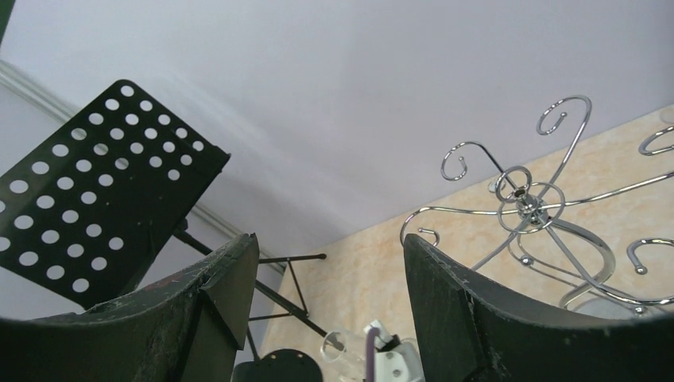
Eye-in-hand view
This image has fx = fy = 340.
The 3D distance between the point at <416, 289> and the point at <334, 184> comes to 796 millimetres.
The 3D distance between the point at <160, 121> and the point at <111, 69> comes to 205 millimetres.
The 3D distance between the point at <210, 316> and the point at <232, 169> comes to 893 millimetres.
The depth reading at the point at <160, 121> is 721 millimetres.
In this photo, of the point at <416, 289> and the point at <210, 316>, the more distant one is the point at <416, 289>.
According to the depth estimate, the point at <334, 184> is 919 millimetres from the camera.
